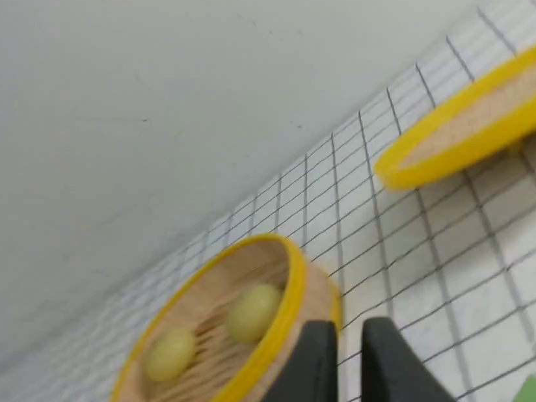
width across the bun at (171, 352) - 57 mm
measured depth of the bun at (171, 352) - 551 mm
